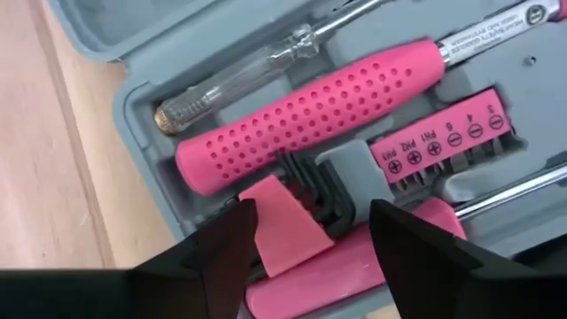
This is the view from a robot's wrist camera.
How far away does the pink-handled screwdriver at (x=330, y=276) sit from the point where this was shot in inches?
Answer:
4.3
Say which is more distant from the camera: point (x=386, y=291) or point (x=73, y=112).
Answer:
point (x=73, y=112)
Distance of point (x=114, y=183) from the lens in inches?
Answer:
5.6
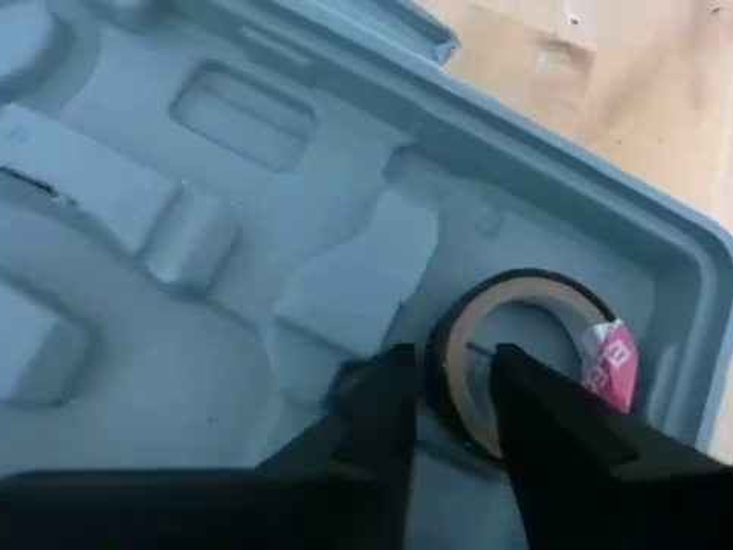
How far away does the tape roll at (x=457, y=358) sit from the point where this was shot in inches?
Answer:
3.8
Say which is more distant from the camera: point (x=148, y=168) or point (x=355, y=391).
Answer:
point (x=148, y=168)
Distance of point (x=410, y=167) from the lens in inches?
Answer:
4.7
